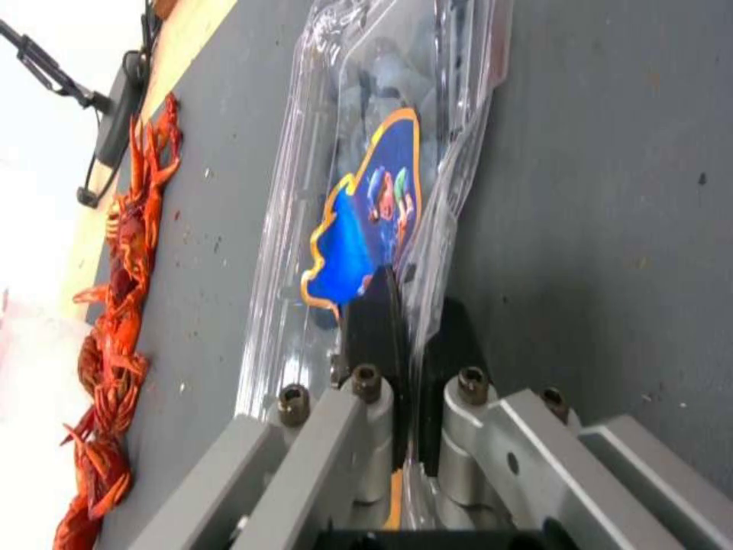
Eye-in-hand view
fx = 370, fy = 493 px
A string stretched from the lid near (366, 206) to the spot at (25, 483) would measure 14.3 in.
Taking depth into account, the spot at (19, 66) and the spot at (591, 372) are 41.5 in apart.
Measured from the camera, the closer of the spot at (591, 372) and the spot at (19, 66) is the spot at (591, 372).
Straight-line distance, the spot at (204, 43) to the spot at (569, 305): 17.2 in.
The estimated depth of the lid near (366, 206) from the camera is 5.8 in.
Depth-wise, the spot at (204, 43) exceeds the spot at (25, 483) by 3.9 in.
